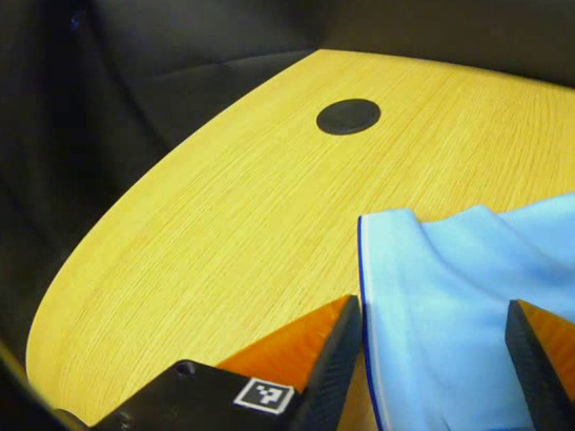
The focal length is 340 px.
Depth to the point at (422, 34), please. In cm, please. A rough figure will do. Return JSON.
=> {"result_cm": 26}
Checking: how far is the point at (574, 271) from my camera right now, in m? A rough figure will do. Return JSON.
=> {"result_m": 0.11}
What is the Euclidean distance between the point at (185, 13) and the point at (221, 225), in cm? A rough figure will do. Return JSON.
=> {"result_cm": 36}
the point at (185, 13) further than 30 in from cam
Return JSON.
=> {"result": false}
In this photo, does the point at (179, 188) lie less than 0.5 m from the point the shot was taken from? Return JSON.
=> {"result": true}
